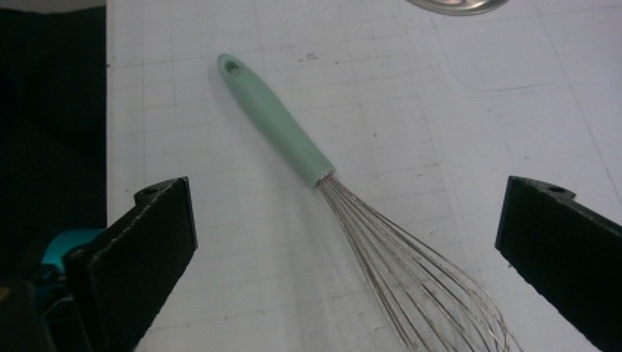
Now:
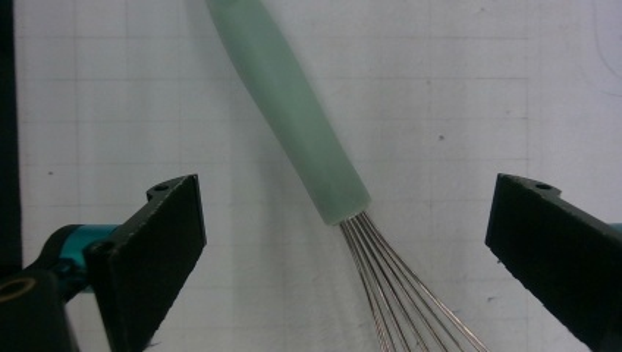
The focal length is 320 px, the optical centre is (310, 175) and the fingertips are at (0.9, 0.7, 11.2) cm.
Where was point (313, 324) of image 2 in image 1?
[313, 268]
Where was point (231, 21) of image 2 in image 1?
[239, 84]
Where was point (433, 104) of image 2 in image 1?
[366, 117]
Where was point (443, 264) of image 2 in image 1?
[394, 213]
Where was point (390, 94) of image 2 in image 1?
[339, 115]
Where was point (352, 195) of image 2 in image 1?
[322, 164]
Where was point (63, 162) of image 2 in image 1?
[135, 182]
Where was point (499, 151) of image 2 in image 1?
[412, 138]
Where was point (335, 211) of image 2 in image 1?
[312, 176]
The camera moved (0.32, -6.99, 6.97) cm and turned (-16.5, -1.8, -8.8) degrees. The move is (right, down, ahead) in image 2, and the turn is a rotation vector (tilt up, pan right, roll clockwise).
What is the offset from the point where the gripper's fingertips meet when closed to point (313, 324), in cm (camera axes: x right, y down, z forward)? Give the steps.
Match in image 1: (313, 268)
Lens distortion: small
Without the rotation = (313, 268) rotated by (16.5, 1.8, 8.8) degrees = (316, 174)
Disparity in y = 174 - 324 = -150 px
Pixels from centre = 174 - 175 = -1 px
Depth = (focal length × move down - pixels from centre × move ahead) / disparity = (320 × (-6.99) - (-1) × 6.97) / (-150) = (-2236.8 - (-6.97)) / (-150) = -2229.83 / (-150) = 14.9 cm
Right of the camera = (x - centre x) × depth / focal length = (313 - 310) × 14.9 / 320 = 0.1 cm
Down from the camera = (y - centre y) × depth / focal length = (324 - 175) × 14.9 / 320 = 6.9 cm
Offset = (right, down, depth) - fingertips = (0.1, 6.9, 14.9) - (0.9, 0.7, 11.2) = (-0.8, 6.2, 3.7) cm
Between the fingers? no
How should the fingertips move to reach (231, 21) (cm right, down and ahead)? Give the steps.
Match in image 1: (239, 84)
Lens distortion: small
Without the rotation = (239, 84) rotated by (16.5, 1.8, 8.8) degrees = (265, -38)
Disparity in y = -38 - 21 = -59 px
Pixels from centre = -38 - 175 = -213 px
Depth = (focal length × move down - pixels from centre × move ahead) / disparity = (320 × (-6.99) - (-213) × 6.97) / (-59) = (-2236.8 - (-1484.61)) / (-59) = -752.19 / (-59) = 12.7 cm
Right of the camera = (x - centre x) × depth / focal length = (231 - 310) × 12.7 / 320 = -3.1 cm
Down from the camera = (y - centre y) × depth / focal length = (21 - 175) × 12.7 / 320 = -6.1 cm
Offset = (right, down, depth) - fingertips = (-3.1, -6.1, 12.7) - (0.9, 0.7, 11.2) = (-4.0, -6.8, 1.5) cm
Between the fingers? no
